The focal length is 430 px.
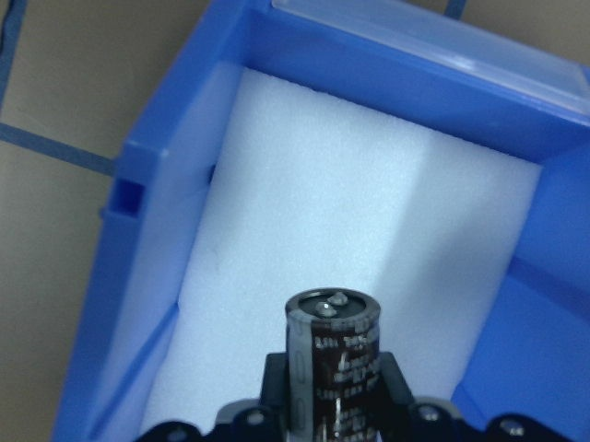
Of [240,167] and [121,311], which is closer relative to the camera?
[121,311]

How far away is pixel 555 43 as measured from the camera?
0.27m

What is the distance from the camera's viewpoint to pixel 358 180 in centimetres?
26.1

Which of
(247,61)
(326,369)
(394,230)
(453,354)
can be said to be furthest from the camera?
(453,354)

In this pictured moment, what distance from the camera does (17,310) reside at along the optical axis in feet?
0.91

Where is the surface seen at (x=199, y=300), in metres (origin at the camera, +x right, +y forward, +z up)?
(-0.065, 0.272, -0.053)

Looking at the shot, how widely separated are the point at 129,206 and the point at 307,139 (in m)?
0.13

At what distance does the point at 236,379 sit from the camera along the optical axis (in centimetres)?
28.4

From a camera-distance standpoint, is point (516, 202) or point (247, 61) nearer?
point (247, 61)

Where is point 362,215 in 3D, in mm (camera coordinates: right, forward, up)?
(39, 264, 1)

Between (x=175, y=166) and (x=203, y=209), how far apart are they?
0.09 metres

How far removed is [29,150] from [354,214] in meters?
0.20

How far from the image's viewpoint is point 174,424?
0.355ft

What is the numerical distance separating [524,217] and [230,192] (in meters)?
0.19

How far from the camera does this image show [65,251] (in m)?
0.27

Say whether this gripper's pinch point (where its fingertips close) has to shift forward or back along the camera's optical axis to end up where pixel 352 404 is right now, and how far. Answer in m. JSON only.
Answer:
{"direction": "back", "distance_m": 0.029}

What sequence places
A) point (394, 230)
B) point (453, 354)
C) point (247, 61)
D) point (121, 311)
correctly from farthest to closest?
point (453, 354)
point (394, 230)
point (247, 61)
point (121, 311)

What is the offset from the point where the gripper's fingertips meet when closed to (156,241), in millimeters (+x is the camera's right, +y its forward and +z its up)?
(-71, 18, 50)

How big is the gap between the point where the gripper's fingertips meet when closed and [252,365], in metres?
0.14

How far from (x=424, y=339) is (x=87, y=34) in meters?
0.28

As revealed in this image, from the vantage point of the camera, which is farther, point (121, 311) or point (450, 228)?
point (450, 228)

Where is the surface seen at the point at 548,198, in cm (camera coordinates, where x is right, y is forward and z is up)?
(15.0, 25.7, 1.2)

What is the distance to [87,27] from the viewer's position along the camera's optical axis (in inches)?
9.87

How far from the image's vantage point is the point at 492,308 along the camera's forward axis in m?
0.28

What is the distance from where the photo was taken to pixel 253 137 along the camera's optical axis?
0.835 ft

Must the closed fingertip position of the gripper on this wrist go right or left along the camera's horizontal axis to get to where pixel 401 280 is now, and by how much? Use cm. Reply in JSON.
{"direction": "right", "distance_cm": 5.4}

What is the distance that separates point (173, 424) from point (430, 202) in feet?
0.67
